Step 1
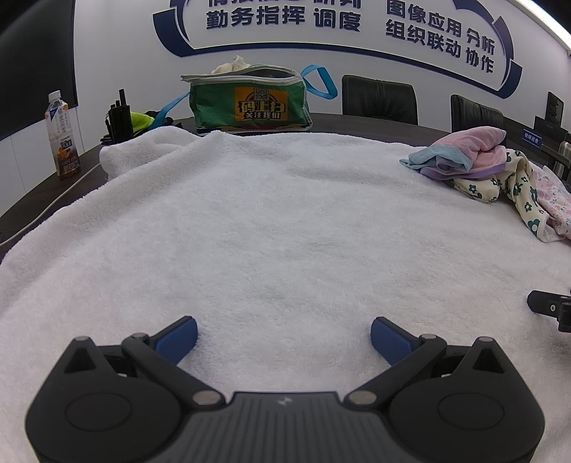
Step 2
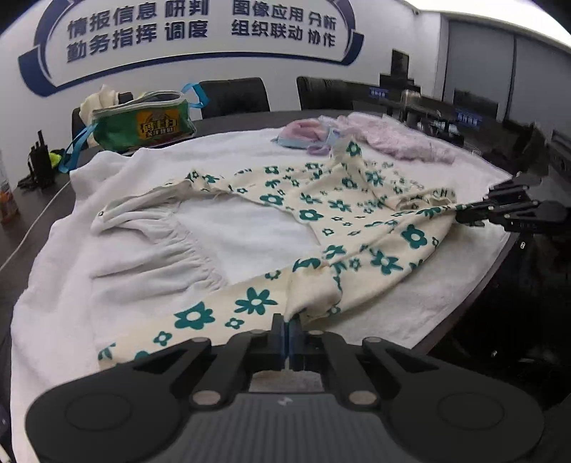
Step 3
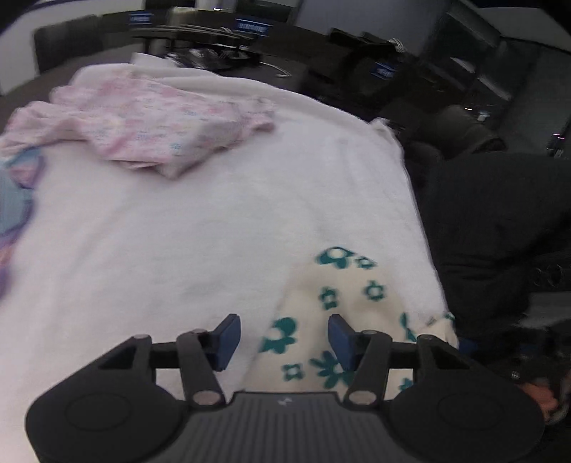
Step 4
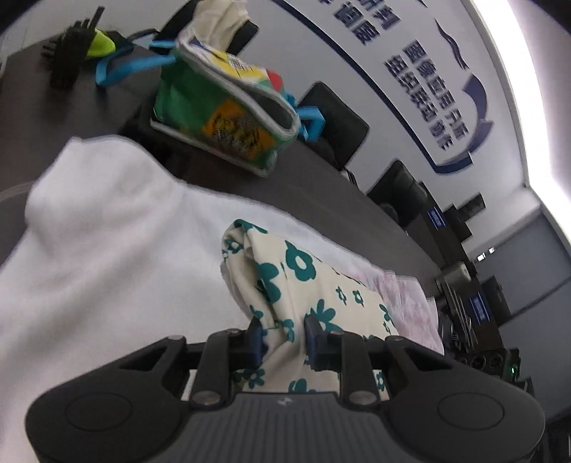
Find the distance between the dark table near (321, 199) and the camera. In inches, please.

27.7

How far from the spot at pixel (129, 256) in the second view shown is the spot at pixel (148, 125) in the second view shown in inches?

22.4

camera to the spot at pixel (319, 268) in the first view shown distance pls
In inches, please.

7.8

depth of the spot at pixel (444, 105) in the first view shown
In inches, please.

82.1

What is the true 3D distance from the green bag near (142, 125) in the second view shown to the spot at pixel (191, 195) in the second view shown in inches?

18.1

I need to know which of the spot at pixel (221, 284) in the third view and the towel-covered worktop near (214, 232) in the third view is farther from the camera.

towel-covered worktop near (214, 232) in the third view

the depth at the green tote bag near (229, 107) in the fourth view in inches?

15.4

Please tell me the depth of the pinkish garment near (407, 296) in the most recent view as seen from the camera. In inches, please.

27.5

